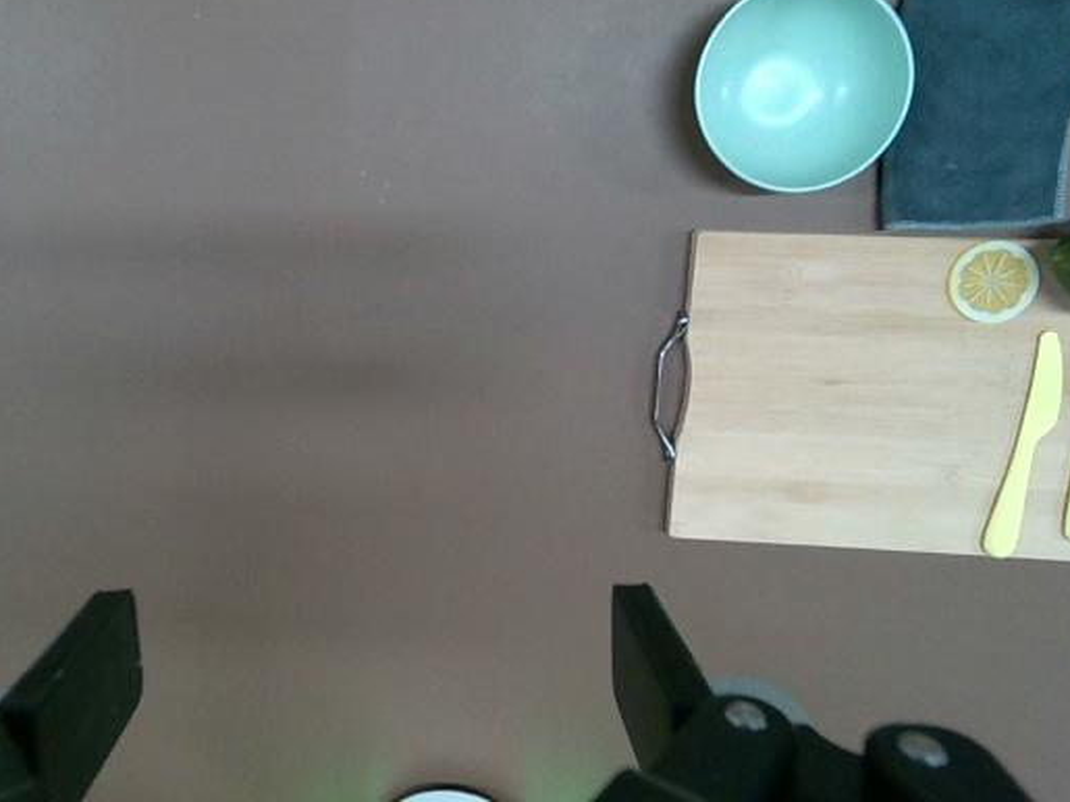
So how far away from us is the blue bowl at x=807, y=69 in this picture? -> 54 centimeters
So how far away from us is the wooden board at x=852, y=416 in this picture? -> 58 centimeters
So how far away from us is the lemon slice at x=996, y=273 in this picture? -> 55 centimeters
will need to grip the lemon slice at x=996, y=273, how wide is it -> 6 centimeters
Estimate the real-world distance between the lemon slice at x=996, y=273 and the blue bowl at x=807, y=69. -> 20 centimeters
